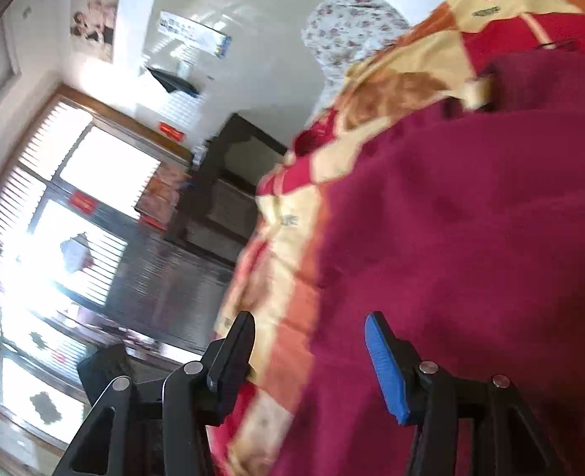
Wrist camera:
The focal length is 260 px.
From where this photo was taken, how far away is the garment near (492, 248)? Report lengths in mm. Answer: 126 mm.
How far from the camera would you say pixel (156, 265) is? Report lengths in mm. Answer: 2070 mm.
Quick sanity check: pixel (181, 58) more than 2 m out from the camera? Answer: No.
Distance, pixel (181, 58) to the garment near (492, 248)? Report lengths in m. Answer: 1.863 m.
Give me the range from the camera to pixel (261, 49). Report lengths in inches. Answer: 44.4 in.
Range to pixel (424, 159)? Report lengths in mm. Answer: 182 mm.
